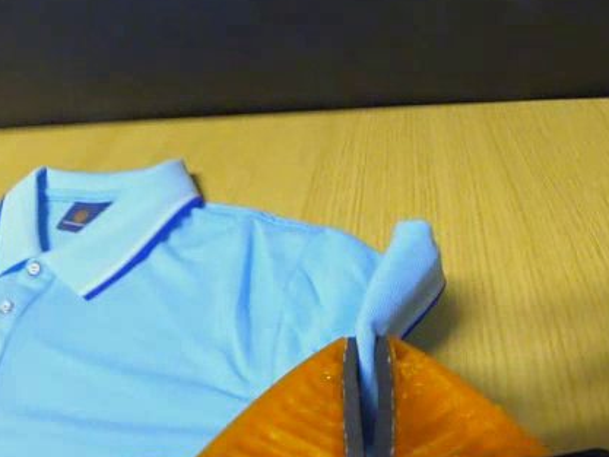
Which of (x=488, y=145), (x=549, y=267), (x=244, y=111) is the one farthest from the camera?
(x=244, y=111)

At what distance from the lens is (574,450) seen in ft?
0.484

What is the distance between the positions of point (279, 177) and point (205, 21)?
0.144m

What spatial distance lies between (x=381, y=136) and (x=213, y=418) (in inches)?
9.50

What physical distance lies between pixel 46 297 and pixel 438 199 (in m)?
0.248

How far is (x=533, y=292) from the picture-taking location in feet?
0.686

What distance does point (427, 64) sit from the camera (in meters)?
0.318

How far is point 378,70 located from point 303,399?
28.9 centimetres

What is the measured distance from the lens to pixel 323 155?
324 mm

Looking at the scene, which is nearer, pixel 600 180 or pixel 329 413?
pixel 329 413

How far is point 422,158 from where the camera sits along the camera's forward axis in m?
0.302

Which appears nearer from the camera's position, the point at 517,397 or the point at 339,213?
the point at 517,397

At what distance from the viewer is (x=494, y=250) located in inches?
9.23

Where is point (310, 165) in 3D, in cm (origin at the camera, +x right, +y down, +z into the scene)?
(0.4, -4.9, 31.8)

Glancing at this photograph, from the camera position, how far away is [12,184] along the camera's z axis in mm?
359

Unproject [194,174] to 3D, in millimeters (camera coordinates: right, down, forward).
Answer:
(-81, -42, 333)

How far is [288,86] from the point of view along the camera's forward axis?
1.149 feet

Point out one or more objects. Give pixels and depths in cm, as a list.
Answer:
- wooden table (600, 263): 21.0 cm
- light blue polo shirt (60, 335): 22.8 cm
